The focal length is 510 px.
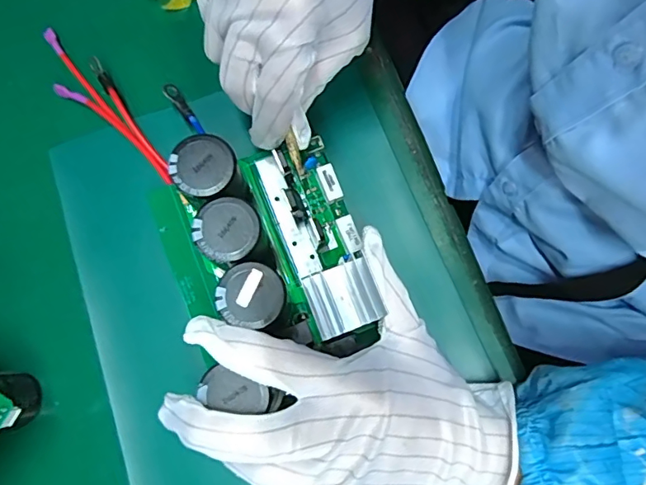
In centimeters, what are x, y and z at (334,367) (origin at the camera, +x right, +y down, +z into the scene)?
(0.5, 5.8, 23.6)

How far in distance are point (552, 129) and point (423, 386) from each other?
154 mm

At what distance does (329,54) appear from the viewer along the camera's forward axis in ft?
0.888

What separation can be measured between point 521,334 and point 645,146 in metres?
0.232

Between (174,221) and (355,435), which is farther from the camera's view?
(174,221)

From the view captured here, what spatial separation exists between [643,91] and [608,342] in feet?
0.833

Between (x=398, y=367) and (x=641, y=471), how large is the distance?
132 mm

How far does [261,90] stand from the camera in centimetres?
26.0

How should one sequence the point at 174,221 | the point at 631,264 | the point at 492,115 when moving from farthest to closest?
the point at 492,115 → the point at 631,264 → the point at 174,221

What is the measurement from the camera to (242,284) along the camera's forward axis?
0.247m

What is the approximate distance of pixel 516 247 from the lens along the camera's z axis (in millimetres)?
430

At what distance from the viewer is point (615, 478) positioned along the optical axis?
0.760 ft

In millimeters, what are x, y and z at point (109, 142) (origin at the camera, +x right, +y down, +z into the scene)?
(-143, -67, 342)

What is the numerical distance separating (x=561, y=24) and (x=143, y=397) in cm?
30.4

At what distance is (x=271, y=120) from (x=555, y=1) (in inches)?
6.00

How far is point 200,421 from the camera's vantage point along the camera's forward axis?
0.732ft

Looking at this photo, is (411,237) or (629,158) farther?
(411,237)

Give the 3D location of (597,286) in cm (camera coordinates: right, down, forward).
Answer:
(20.4, 3.3, 37.6)

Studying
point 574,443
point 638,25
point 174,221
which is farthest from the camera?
point 174,221

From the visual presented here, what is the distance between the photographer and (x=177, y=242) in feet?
1.001

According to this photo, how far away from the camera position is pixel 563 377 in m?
0.262

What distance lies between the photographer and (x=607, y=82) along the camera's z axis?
236 mm
